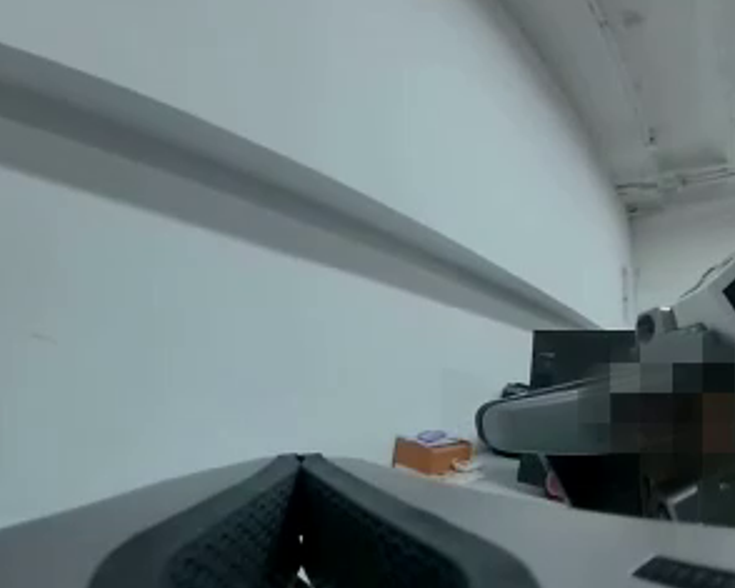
Operator: Depth estimate for the spot at pixel (21, 16), please. Give it in inches.
Robot: 13.6 inches.
Operator: Say the depth of the spot at pixel (646, 193). Give it in inches.
Robot: 149.3 inches.
Operator: what depth is the spot at pixel (168, 146) at
Give it in inches.
Robot: 26.5 inches.
Operator: I'm wondering how far the spot at pixel (563, 304) is from the spot at pixel (193, 256). Give it in inches.
Robot: 75.2 inches.
